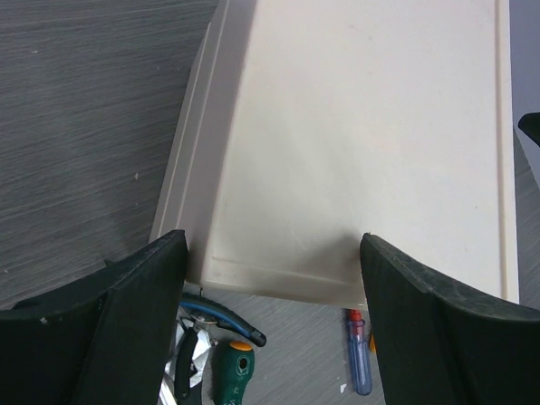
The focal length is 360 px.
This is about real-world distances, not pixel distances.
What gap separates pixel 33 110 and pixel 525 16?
0.761m

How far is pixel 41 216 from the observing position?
0.309 m

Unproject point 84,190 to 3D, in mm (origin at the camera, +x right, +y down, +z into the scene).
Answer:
(-169, -11, 326)

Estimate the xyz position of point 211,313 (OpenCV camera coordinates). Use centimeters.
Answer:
(-5.3, 10.2, 32.5)

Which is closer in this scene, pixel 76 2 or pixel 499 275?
pixel 499 275

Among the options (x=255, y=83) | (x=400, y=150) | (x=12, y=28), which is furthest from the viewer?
(x=12, y=28)

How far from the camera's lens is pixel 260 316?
37.4 cm

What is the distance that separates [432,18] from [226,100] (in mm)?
132

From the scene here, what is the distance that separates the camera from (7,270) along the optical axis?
29.4cm

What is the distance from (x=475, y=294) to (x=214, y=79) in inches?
5.89

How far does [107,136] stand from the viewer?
1.120ft

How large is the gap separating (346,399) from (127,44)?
0.451m

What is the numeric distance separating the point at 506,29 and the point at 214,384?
37.2cm

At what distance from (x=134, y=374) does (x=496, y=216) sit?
18.6 cm

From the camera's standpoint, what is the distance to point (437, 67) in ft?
0.614

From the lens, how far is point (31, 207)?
30.7 cm

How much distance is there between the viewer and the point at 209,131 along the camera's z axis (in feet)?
0.526

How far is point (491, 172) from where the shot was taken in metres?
0.190

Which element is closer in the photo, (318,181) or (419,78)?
(318,181)

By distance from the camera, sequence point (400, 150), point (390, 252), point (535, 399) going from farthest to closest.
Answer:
point (400, 150)
point (390, 252)
point (535, 399)

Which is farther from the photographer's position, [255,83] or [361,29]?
[361,29]

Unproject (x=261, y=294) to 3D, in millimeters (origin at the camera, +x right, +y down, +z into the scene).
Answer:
(-3, 34, 129)

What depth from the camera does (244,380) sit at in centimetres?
32.8
